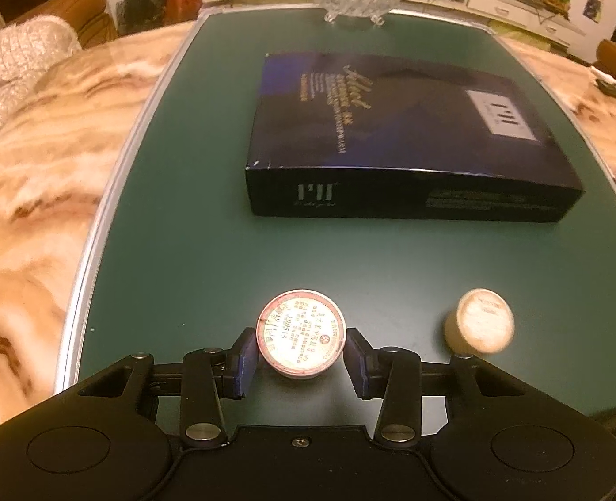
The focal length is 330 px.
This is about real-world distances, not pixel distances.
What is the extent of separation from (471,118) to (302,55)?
0.535 feet

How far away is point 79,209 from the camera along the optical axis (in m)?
0.256

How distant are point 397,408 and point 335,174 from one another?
15.6cm

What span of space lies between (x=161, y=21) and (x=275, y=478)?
205.1cm

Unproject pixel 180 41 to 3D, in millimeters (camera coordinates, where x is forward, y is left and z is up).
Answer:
(404, 192, 320)

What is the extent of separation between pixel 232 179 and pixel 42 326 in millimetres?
201

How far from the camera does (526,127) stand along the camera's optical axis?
0.232 meters

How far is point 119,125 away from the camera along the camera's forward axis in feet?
1.052

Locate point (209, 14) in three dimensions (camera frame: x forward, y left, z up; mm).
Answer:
(472, 177, 432)

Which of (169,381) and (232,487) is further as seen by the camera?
(169,381)

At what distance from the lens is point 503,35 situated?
1451 mm

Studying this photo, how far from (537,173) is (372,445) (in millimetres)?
239

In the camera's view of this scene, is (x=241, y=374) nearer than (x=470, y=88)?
Yes

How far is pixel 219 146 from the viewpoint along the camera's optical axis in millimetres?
274

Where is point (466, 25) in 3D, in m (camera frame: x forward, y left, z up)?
(0.487, -0.317, 0.447)

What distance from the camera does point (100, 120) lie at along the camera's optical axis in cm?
33.1

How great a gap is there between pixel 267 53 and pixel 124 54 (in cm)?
28.4

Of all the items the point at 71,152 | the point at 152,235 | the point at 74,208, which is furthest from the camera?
the point at 71,152

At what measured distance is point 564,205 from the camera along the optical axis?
218 millimetres

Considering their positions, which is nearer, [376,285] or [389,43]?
[376,285]

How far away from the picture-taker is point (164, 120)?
11.73 inches

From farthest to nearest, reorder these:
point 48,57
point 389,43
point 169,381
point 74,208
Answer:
point 48,57 → point 389,43 → point 74,208 → point 169,381

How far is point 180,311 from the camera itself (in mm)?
198
